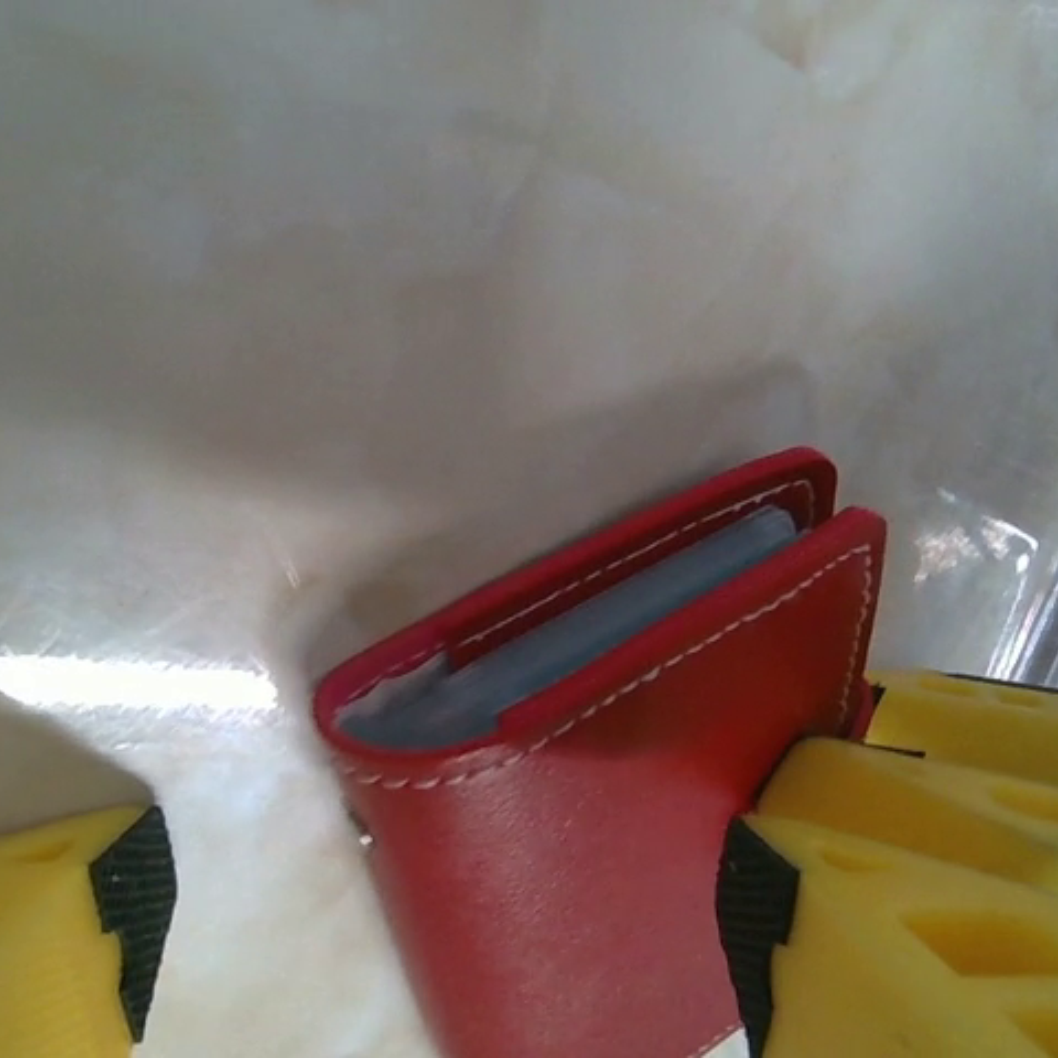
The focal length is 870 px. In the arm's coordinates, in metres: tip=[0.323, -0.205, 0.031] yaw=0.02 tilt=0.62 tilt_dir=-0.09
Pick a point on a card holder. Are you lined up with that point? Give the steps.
Card holder: pixel (631, 816)
Going straight down, the gripper lands at: (444, 850)
Offset right in the picture ≈ 0.024 m
Offset up in the picture ≈ -0.004 m
Picture right, in the arm's axes = (cos(yaw), sin(yaw)) = (cos(0.02), sin(0.02)) = (1.000, 0.020)
Picture up, in the arm's axes = (-sin(yaw), cos(yaw)) = (-0.020, 1.000)
Move = offset right × picture right + offset up × picture up = 0.024 × (1.000, 0.020) + (-0.004) × (-0.020, 1.000) = (0.024, -0.004) m
New position = tip + move = (0.323, -0.205) + (0.024, -0.004) = (0.347, -0.209) m
Length of the move = √(0.024² + (-0.004)²) = 0.024 m
Lined up (within 0.02 m)? 0.024 ≥ 0.02, so no
